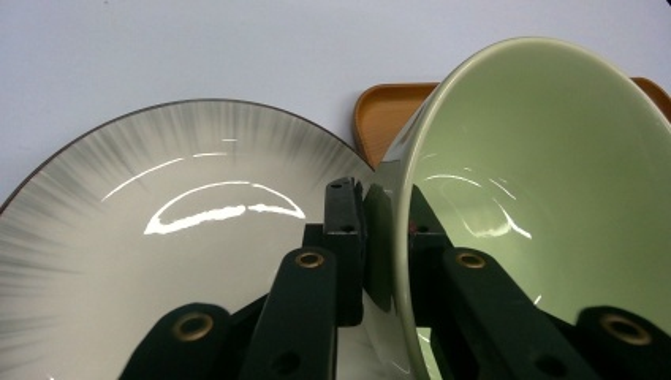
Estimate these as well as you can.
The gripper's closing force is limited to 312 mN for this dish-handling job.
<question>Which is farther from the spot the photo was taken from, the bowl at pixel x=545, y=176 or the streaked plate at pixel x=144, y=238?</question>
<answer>The streaked plate</answer>
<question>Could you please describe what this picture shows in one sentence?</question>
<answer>A black gripper holds the rim of a tilted light green bowl beside a pale plate with grey streaks, with a brown tray partly visible behind on a white surface.</answer>
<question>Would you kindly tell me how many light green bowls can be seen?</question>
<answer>There is one light green bowl.</answer>
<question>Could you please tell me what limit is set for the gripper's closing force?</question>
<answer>312 mN</answer>
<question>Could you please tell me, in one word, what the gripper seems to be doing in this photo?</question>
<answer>Grasping</answer>
